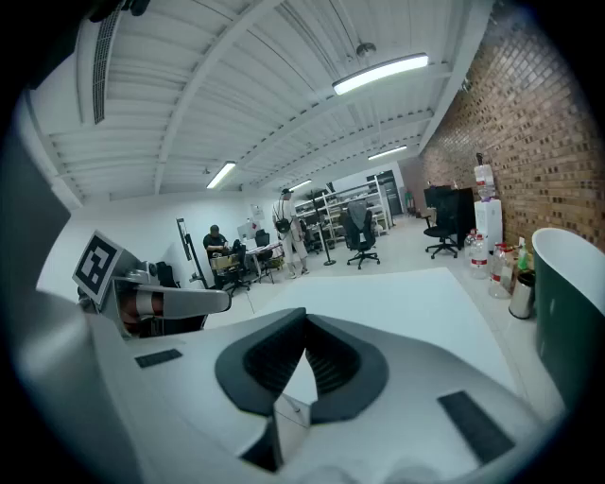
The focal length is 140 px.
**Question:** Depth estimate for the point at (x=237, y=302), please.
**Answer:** It's 231.6 cm away.

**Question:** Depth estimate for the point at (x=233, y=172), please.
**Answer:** It's 303.1 cm away.

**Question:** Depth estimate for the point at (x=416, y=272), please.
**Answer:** It's 51.3 cm away.

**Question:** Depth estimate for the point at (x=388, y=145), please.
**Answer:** It's 349.2 cm away.

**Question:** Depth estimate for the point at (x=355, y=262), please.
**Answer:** It's 279.7 cm away.

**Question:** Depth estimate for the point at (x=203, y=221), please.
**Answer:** It's 328.7 cm away.

